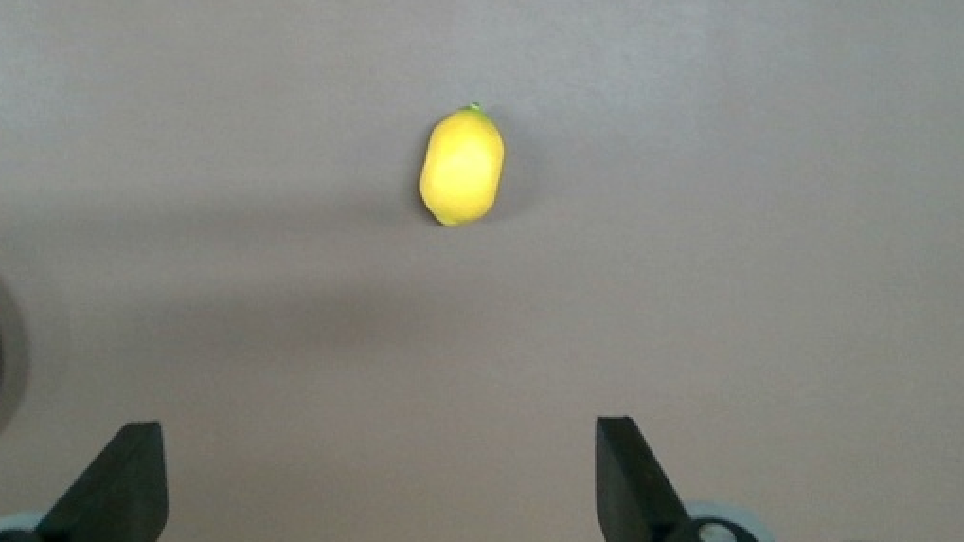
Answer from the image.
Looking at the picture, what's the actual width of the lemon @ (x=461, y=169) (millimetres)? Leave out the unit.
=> 56
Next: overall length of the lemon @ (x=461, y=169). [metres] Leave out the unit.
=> 0.091
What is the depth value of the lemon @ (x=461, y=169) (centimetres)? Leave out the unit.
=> 53.3
